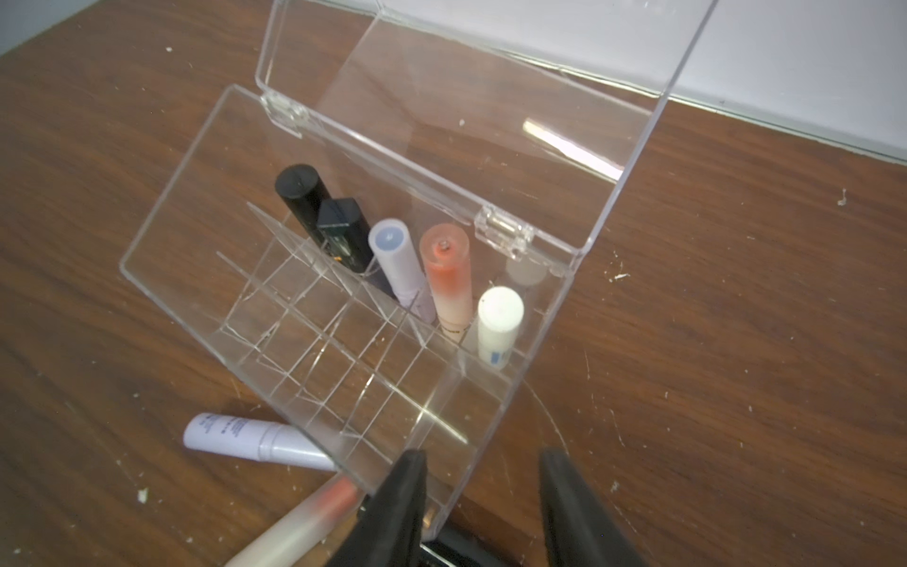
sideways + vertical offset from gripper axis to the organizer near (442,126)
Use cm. left by 2.7 cm, up by 7.8 cm
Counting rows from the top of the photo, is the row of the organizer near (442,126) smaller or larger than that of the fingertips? smaller
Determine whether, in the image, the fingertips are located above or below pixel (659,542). above
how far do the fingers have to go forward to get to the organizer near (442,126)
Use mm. 270 mm
